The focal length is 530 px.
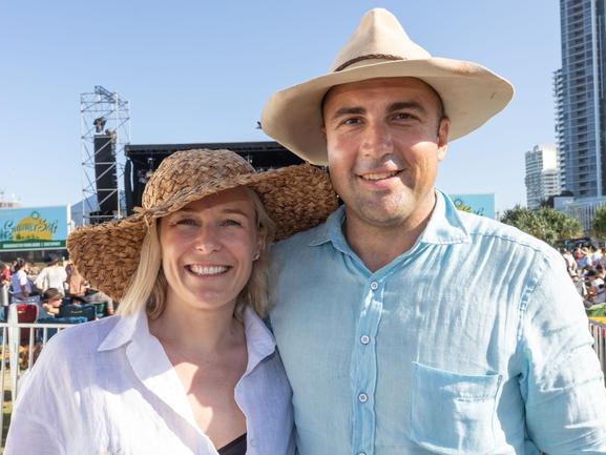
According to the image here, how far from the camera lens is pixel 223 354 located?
208 cm

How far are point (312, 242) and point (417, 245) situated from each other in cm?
45

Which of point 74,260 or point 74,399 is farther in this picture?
point 74,260

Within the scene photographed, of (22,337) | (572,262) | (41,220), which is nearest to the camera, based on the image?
(22,337)

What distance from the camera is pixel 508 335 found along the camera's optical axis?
5.23 ft

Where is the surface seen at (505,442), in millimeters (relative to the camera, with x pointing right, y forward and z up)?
(617, 1611, -655)

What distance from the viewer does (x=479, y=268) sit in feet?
5.56

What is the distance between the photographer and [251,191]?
2152 millimetres

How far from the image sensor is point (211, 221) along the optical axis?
6.49 feet

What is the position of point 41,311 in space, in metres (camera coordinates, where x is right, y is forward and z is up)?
(-4.75, 9.83, -1.53)

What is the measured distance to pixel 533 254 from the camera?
1661mm

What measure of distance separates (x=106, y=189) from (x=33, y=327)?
15370 millimetres

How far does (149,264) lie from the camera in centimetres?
209

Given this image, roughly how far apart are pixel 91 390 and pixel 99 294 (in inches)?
373

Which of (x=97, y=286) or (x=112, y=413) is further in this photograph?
(x=97, y=286)

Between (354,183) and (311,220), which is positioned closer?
(354,183)

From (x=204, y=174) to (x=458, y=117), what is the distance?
107 centimetres

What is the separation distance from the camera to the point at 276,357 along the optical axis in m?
2.04

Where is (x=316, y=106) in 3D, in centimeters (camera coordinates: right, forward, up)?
(6, 217, 49)

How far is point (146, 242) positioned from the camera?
211cm

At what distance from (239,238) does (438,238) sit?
73 cm

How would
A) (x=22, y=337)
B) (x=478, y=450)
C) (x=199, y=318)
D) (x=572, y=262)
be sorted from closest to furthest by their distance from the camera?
(x=478, y=450) → (x=199, y=318) → (x=22, y=337) → (x=572, y=262)

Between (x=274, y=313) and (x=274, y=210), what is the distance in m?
0.49
